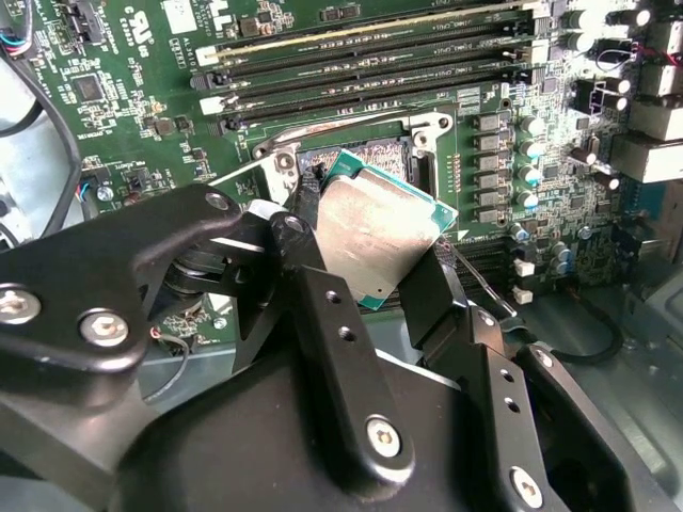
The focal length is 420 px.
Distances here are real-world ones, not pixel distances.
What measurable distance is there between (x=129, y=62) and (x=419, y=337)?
0.591ft

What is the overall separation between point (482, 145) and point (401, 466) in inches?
7.35

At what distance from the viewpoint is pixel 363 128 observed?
0.698 ft

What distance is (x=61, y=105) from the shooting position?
20.3cm

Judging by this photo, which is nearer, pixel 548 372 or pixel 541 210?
pixel 548 372

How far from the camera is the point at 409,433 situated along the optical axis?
7.4cm

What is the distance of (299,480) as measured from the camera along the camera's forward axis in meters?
0.060

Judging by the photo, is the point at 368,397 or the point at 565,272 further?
the point at 565,272

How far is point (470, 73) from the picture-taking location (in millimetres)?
202

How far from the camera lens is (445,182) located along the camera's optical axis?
0.754 ft

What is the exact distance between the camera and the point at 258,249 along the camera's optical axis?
11.3 cm

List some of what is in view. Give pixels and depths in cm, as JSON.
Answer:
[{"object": "small square cpu", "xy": [379, 228], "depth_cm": 14.3}]

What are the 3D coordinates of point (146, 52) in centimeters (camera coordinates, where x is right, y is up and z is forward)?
(-8.9, 9.3, 19.3)

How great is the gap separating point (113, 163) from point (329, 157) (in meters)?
0.112

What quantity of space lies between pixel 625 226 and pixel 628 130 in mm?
55

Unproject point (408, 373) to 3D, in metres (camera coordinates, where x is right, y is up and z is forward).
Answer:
(0.014, -0.025, 0.088)

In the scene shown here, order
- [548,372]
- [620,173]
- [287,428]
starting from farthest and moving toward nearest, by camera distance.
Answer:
[620,173]
[548,372]
[287,428]

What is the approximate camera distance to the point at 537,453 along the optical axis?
76mm
